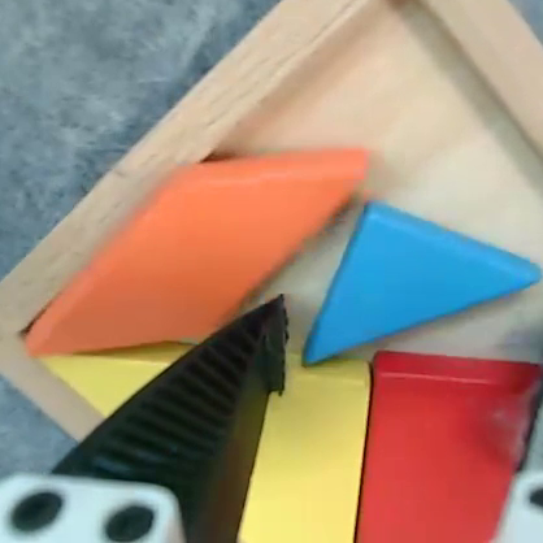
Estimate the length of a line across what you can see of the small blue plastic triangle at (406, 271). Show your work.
Physical size ≈ 2.4 cm
Opposite edges: (383, 203), (424, 322)
Size in the image = √((424 − 383)² + (322 − 203)²) = 126 px
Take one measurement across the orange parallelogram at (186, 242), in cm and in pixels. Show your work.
Physical size ≈ 2.5 cm
Opposite edges: (148, 202), (243, 300)
Size in the image = √((243 − 148)² + (300 − 202)²) = 136 px
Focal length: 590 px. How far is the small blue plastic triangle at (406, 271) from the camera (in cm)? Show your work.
Distance from the camera = focal length × physical size / size in the image = 590 × 2.4 / 126 = 11.2 cm
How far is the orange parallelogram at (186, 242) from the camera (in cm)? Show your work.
Distance from the camera = focal length × physical size / size in the image = 590 × 2.5 / 136 = 10.8 cm
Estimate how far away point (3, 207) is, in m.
0.120
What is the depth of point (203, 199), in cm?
10.4
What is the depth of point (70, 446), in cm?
14.0
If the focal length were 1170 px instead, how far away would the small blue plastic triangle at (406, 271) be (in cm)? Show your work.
Distance from the camera = focal length × physical size / size in the image = 1170 × 2.4 / 126 = 22.3 cm
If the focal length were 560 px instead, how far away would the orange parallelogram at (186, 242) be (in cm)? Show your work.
Distance from the camera = focal length × physical size / size in the image = 560 × 2.5 / 136 = 10.3 cm
